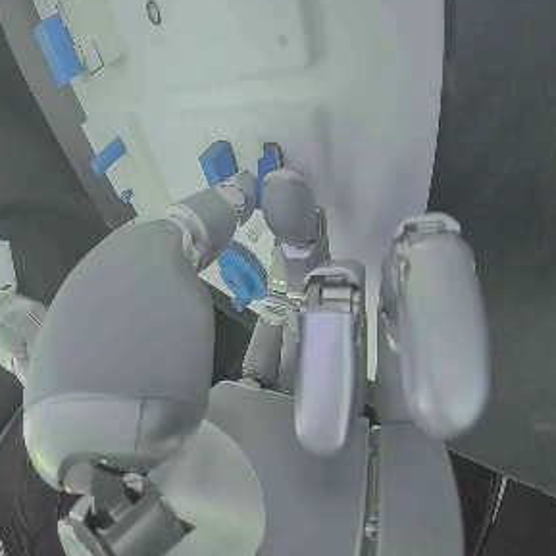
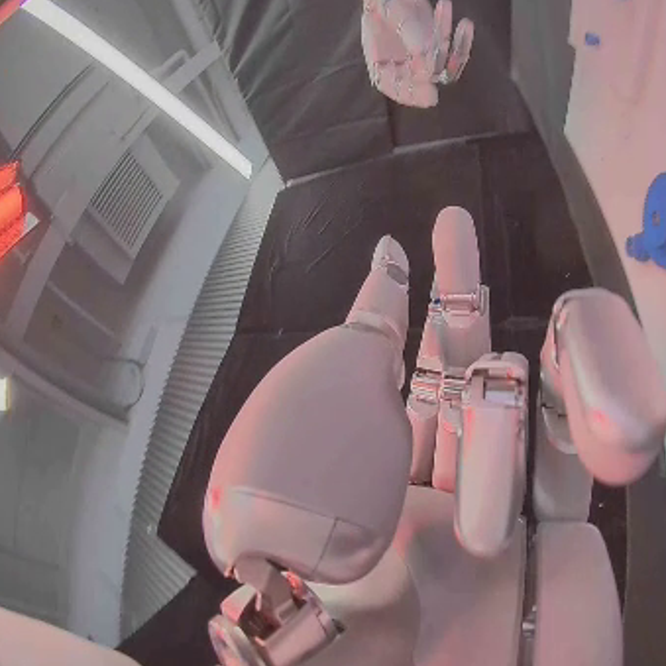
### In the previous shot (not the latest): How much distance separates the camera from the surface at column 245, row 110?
around 12.1 cm

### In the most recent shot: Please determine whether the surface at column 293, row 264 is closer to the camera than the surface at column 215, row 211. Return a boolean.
true

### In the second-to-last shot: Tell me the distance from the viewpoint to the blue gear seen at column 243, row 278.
around 23.3 cm

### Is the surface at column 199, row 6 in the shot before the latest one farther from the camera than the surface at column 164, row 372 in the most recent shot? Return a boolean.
false

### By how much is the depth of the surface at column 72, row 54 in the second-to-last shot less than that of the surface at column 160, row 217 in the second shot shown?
169.8 cm

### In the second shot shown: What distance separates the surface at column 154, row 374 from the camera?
around 138.3 cm

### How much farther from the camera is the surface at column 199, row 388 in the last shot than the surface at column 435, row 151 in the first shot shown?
106.1 cm

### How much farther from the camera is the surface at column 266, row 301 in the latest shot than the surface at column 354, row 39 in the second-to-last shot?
104.4 cm

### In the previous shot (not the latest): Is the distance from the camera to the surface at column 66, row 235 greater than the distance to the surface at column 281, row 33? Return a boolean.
true

